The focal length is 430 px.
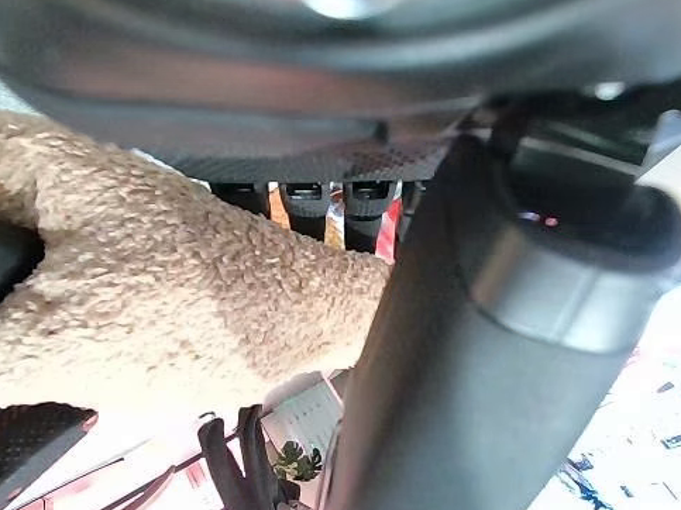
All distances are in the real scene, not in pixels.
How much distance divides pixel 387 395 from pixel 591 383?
2.7 cm

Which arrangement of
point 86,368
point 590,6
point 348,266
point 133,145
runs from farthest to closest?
point 348,266, point 86,368, point 133,145, point 590,6

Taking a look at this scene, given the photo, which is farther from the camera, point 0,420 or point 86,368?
point 0,420

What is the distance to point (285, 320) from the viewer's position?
0.110m

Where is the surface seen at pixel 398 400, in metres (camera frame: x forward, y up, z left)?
(0.062, -0.022, -0.009)

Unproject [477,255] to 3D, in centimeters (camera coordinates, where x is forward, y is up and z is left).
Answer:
(5.2, 0.0, -1.6)

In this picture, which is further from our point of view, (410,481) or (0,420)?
(0,420)

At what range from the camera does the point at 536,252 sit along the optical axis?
0.049 meters

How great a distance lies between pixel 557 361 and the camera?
0.169 feet

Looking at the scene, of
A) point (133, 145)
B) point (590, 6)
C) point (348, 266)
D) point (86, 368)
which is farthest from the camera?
point (348, 266)

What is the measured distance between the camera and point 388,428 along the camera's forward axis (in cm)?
6.5

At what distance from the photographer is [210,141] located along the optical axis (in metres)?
0.064

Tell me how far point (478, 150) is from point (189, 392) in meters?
0.085

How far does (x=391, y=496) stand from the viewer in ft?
0.226

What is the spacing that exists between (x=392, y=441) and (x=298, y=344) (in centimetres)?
5.5

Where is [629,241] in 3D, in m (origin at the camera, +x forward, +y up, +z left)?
(0.051, 0.001, -0.033)

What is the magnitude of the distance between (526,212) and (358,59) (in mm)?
26

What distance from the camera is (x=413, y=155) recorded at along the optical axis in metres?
0.075

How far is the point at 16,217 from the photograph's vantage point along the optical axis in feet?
0.351

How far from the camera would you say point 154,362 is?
3.76 inches

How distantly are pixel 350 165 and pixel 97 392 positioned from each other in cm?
8.0
